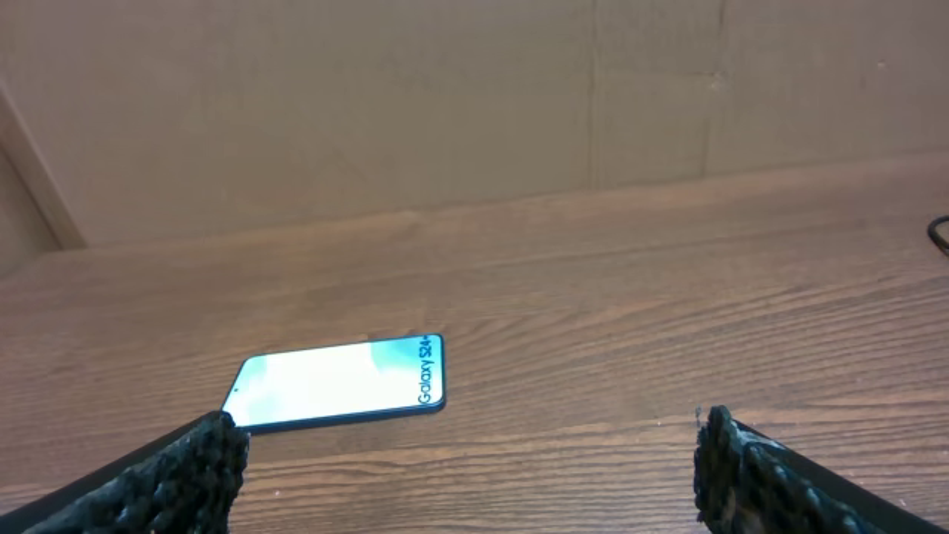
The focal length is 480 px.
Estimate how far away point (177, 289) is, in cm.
51.1
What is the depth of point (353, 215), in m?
0.625
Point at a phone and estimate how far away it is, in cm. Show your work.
Position in the image: (366, 380)
Edges: (227, 398), (444, 371)
Size in pixels = sqrt((444 - 227)^2 + (398 - 371)^2) = 219 px
Actual size ≈ 15.7 cm
Depth = focal length * actual size / size in pixels = 480 * 15.7 / 219 = 34.4 cm
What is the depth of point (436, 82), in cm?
55.1
